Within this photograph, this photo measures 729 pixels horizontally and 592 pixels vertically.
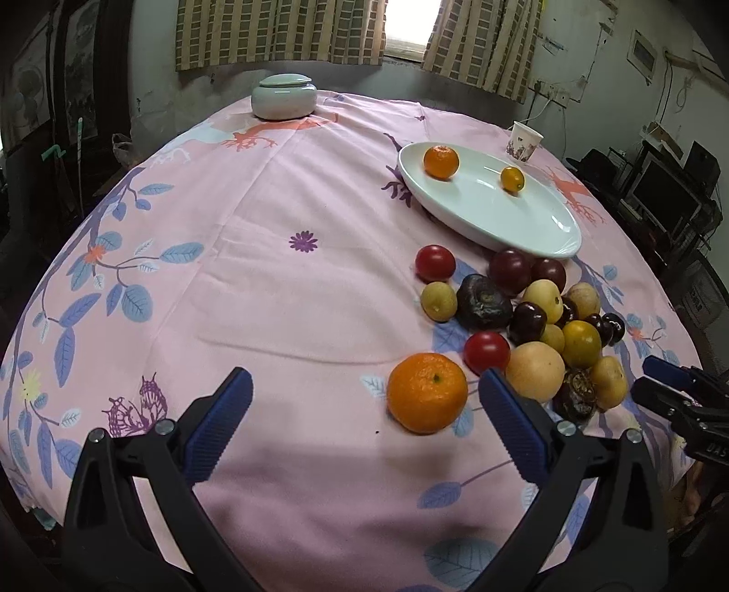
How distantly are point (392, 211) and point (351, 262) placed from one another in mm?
94

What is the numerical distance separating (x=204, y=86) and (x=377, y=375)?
1.442 meters

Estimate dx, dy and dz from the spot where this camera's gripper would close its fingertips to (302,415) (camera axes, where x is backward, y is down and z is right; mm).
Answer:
(-12, 36, -34)

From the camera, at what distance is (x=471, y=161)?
1.262 ft

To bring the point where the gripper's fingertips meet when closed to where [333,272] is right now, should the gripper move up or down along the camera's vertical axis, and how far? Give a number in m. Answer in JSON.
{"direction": "up", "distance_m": 0.048}

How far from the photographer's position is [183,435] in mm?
62

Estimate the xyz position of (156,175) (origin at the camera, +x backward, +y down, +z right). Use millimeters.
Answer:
(-271, -150, -275)

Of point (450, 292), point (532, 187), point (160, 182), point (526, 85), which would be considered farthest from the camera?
point (526, 85)

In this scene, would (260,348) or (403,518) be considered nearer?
(403,518)

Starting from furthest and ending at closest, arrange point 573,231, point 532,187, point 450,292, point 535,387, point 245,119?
1. point 245,119
2. point 532,187
3. point 573,231
4. point 450,292
5. point 535,387

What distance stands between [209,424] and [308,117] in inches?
22.48

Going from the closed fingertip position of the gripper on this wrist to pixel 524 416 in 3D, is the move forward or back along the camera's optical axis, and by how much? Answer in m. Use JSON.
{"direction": "back", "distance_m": 0.058}

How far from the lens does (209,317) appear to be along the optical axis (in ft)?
0.563

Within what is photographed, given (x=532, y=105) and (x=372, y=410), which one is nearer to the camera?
(x=372, y=410)

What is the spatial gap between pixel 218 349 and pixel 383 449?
0.386ft

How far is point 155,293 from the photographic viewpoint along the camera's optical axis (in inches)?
6.81

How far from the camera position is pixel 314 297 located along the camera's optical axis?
198 mm

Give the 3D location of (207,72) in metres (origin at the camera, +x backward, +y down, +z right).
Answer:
(-0.842, -0.998, -0.725)

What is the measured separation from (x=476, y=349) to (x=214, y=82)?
144.0 centimetres

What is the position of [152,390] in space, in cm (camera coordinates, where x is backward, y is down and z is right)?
(-12.7, 6.2, -13.0)

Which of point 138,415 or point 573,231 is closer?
point 138,415

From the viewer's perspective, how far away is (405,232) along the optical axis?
0.266 meters

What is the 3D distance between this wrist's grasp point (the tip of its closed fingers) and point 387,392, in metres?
0.029

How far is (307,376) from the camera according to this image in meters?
0.159

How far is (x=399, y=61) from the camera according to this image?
0.882 meters

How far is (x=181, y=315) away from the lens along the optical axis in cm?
16.7
